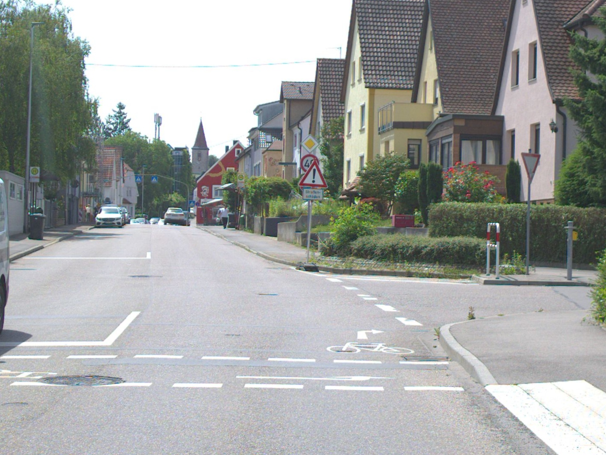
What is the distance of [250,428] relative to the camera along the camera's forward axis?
36.1ft

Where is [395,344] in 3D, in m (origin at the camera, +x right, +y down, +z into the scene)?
(1.18, 1.46, 18.73)

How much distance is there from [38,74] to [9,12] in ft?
12.4

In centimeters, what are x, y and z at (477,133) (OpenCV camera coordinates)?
(642, -344, 5455)

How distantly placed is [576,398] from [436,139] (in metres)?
55.7

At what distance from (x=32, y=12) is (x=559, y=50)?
109ft

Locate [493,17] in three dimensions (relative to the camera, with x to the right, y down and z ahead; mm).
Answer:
(8752, -9610, 68067)

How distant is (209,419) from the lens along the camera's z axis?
37.9ft

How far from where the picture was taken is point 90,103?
7432cm

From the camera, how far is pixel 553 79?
164 ft

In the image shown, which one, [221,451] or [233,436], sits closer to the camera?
[221,451]

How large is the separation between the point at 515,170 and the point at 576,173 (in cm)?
1251

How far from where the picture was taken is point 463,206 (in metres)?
44.2

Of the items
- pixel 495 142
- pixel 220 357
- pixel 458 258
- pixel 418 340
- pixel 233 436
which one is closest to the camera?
pixel 233 436

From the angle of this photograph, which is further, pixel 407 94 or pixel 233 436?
pixel 407 94

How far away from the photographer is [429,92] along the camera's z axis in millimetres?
71113

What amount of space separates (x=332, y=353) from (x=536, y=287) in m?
16.0

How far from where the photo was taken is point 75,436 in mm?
10578

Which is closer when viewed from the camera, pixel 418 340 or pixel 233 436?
pixel 233 436

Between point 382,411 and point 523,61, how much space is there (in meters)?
43.0

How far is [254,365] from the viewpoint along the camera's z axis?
15.4m

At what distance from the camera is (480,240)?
42935 millimetres

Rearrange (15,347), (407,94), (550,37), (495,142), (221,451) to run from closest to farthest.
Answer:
1. (221,451)
2. (15,347)
3. (550,37)
4. (495,142)
5. (407,94)
